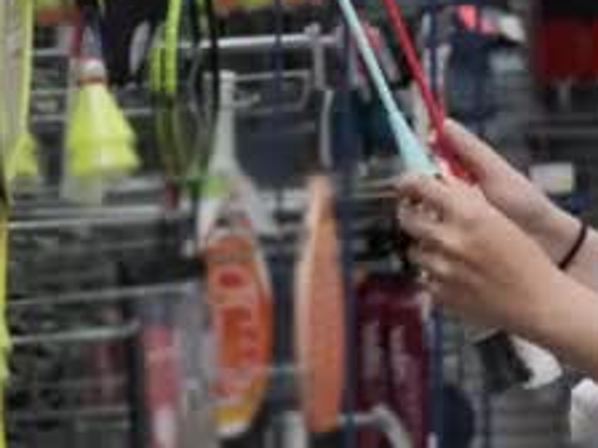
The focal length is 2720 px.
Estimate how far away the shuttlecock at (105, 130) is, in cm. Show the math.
Edges: (97, 59), (97, 202)
Physical span ≈ 19.2 cm
Apparent span = 202 − 59 = 143 px
Depth = focal length × physical span ÷ apparent span = 2720 × 19.2 ÷ 143 = 365.2 cm
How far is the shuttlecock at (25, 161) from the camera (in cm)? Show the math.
Edges: (25, 130), (28, 185)
Physical span ≈ 8.0 cm
Apparent span = √((28 − 25)² + (185 − 130)²) = 55 px
Depth = focal length × physical span ÷ apparent span = 2720 × 8.0 ÷ 55 = 395.6 cm
